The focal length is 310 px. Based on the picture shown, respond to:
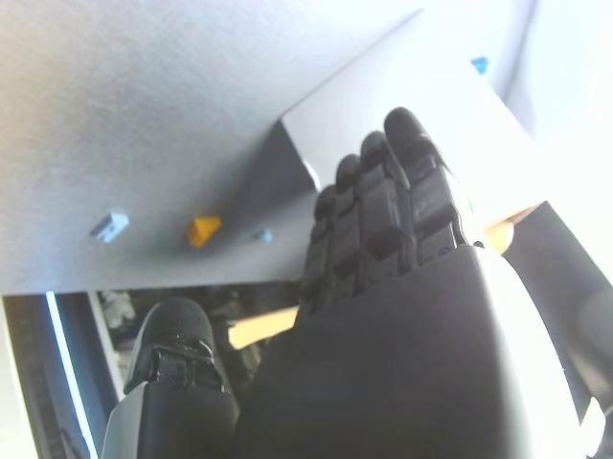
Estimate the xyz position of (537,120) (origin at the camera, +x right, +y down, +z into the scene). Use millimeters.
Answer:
(280, -167, 419)

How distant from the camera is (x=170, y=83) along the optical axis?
20.4cm

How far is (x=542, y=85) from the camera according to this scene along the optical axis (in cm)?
36.9

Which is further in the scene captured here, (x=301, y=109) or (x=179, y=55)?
(x=301, y=109)

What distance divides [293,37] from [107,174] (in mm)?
177

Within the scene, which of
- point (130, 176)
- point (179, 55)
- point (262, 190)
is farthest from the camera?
point (262, 190)

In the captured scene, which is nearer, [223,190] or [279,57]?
[279,57]

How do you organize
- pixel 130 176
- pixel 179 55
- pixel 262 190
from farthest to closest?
pixel 262 190
pixel 130 176
pixel 179 55

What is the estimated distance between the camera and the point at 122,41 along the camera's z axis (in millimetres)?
168

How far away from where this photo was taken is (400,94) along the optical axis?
240mm

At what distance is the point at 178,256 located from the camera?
17.27 inches

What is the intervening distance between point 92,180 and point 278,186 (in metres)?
0.191

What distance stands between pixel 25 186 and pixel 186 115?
0.125 meters

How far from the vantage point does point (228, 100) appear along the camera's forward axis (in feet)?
0.781

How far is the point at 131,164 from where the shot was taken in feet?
0.822

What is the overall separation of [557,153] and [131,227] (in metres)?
0.533

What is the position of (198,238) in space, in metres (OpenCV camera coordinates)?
(-0.155, -0.007, 0.379)

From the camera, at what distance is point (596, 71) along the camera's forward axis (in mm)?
293

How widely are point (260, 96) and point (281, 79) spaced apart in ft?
0.068

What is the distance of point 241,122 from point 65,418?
21.66 inches

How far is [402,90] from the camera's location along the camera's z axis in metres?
0.239

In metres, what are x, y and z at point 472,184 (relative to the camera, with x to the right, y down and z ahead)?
(0.098, -0.041, 0.213)
